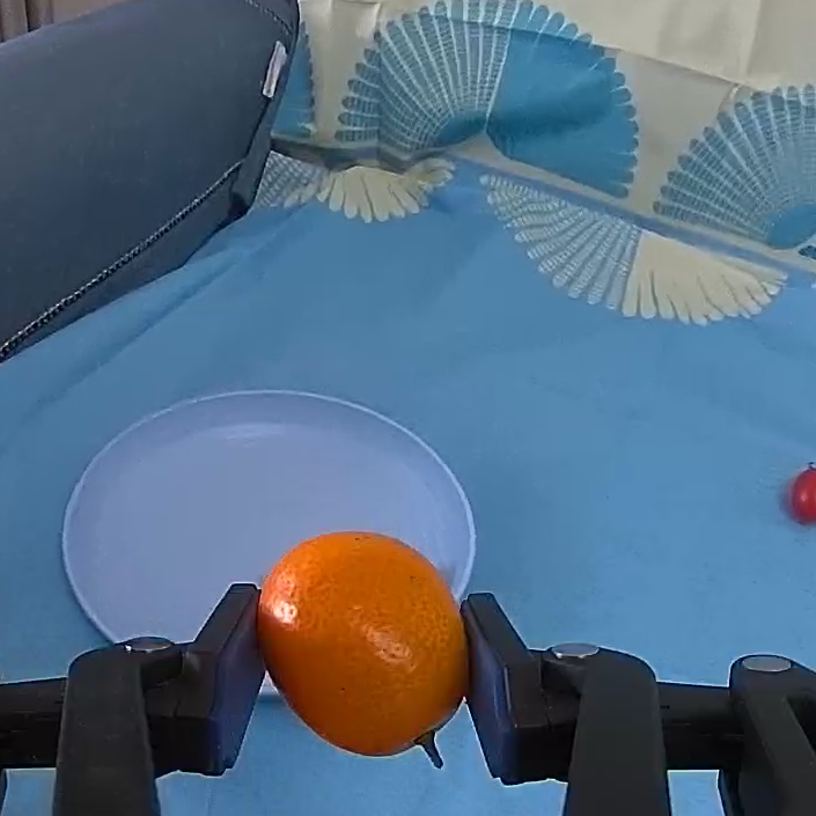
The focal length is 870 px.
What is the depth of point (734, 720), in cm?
8.5
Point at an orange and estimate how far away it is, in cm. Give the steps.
Location: (358, 620)
Edge pixels: (283, 693), (445, 587)
Size in the image = √((445 − 283)² + (693 − 587)²) = 194 px
Actual size ≈ 2.8 cm
Distance from the camera = focal length × actual size ÷ size in the image = 870 × 2.8 ÷ 194 = 12.6 cm
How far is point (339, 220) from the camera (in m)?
0.655
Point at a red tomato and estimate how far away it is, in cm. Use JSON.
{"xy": [814, 495], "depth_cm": 42.8}
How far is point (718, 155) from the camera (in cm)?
62.3
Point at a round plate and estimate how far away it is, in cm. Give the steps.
Location: (190, 506)
Edge pixels: (62, 539), (454, 478)
Size in the image = √((454 − 62)² + (539 − 478)²) = 397 px
Actual size ≈ 18.9 cm
Distance from the camera = focal length × actual size ÷ size in the image = 870 × 18.9 ÷ 397 = 41.4 cm
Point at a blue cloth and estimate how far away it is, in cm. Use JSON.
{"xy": [620, 453], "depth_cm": 47.5}
